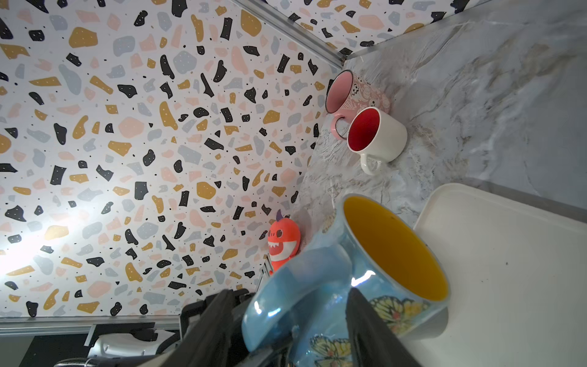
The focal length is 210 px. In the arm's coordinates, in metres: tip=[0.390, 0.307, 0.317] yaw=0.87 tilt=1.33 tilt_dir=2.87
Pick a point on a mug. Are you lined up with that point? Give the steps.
Mug: pixel (396, 311)
Where the gripper would land if lowered straight down: (301, 300)
Offset right in the image ≈ 0.010 m
Offset up in the image ≈ -0.002 m
Image right, in the arm's axes = (cos(yaw), sin(yaw)) = (cos(0.87), sin(0.87)) = (0.645, 0.764)
Image up, in the arm's axes = (-sin(yaw), cos(yaw)) = (-0.764, 0.645)
Move = offset right · image right + offset up · image up = 0.010 · (0.645, 0.764) + (-0.002) · (-0.764, 0.645) = (0.008, 0.006) m
New position = tip + move = (0.390, 0.307) + (0.008, 0.006) = (0.398, 0.313) m
Distance to move = √(0.008² + 0.006²) = 0.010 m
Lined up (within 0.02 m)? 0.010 < 0.02, so yes
